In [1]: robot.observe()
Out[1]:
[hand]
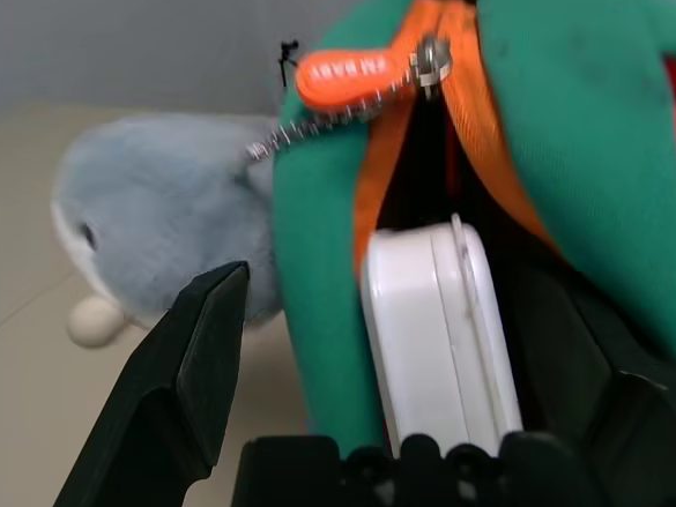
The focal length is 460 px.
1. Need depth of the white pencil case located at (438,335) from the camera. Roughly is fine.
4 inches
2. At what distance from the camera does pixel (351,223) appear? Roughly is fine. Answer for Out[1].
5 inches
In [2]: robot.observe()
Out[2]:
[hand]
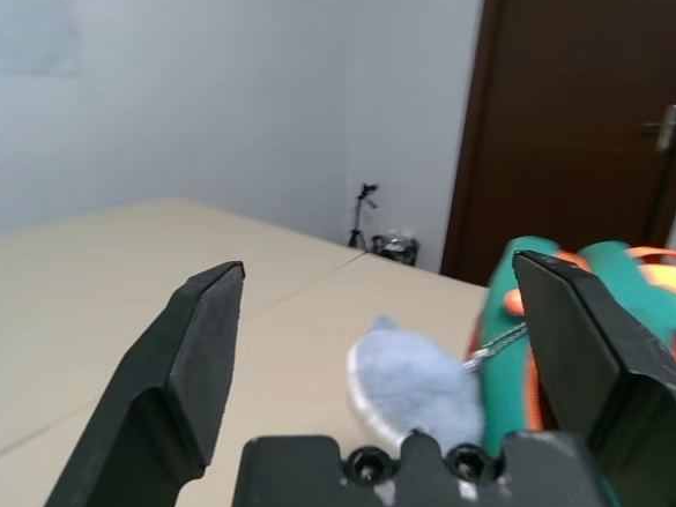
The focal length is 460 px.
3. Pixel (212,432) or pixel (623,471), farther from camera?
Pixel (212,432)
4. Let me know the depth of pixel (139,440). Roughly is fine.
3 inches
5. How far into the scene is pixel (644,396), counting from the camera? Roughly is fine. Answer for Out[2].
3 inches
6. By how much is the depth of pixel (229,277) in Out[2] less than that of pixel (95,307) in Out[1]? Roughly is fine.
10 inches
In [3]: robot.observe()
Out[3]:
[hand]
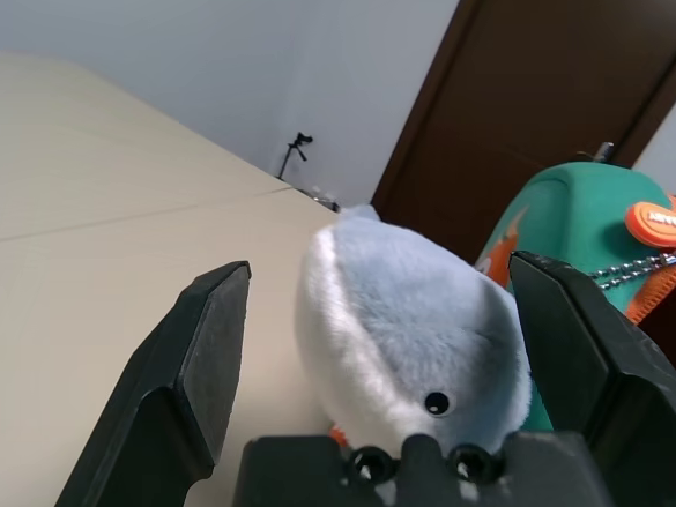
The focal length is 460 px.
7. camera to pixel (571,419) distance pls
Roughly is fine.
3 inches
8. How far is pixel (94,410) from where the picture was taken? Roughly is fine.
11 inches
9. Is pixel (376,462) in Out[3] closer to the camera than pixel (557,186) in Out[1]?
Yes
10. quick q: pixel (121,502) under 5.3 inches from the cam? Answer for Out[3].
Yes
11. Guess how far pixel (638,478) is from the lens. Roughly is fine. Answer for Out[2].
3 inches
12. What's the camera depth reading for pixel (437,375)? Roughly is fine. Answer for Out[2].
9 inches
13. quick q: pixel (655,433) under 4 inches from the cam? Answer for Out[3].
Yes
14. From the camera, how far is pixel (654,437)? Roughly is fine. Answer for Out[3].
3 inches
